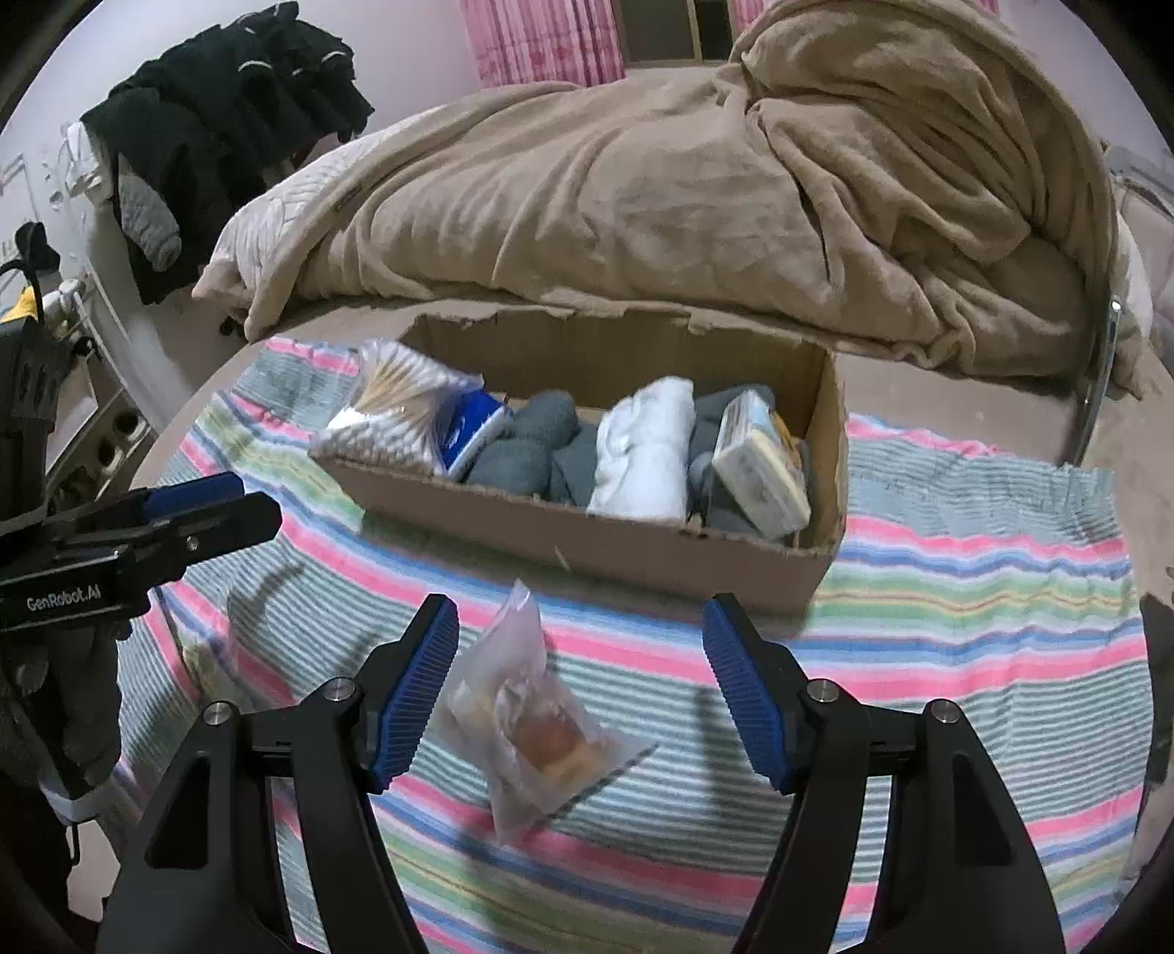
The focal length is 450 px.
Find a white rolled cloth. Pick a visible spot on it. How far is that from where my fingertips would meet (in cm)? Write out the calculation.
Where the fingertips would meet: pixel (584, 605), depth ≈ 12.9 cm
White rolled cloth: pixel (646, 448), depth ≈ 18.2 cm
Forward = object depth − fingertip depth = 18.2 − 12.9 = 5.3 cm
Right of the fingertips ≈ 2.5 cm
Down from the fingertips ≈ -4.9 cm
Distance = √(forward² + right² + down²) = √(5.3² + 2.5² + (-4.9)²) = 7.6 cm
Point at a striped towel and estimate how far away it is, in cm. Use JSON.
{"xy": [954, 588], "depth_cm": 16.6}
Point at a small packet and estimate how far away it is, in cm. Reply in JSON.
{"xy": [764, 463], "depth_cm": 16.3}
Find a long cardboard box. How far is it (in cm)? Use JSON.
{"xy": [588, 533], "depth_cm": 17.0}
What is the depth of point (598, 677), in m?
0.178
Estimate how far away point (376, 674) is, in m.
0.080
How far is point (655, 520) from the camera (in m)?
0.149
